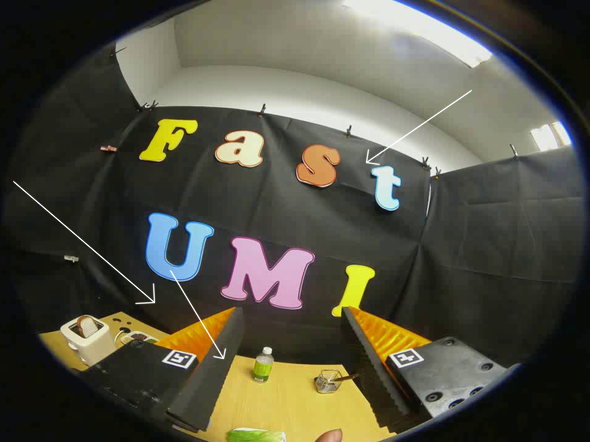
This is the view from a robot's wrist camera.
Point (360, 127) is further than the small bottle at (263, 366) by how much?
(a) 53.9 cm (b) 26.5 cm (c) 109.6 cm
(c)
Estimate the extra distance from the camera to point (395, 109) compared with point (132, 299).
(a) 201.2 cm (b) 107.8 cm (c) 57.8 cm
(b)
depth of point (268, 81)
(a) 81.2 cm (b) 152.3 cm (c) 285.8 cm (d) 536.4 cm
(b)
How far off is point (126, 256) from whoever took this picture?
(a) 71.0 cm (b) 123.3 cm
(a)
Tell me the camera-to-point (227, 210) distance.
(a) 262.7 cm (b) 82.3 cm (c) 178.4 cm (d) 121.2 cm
(b)
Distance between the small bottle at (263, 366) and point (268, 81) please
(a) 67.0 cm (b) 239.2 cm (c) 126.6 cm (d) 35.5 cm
(b)
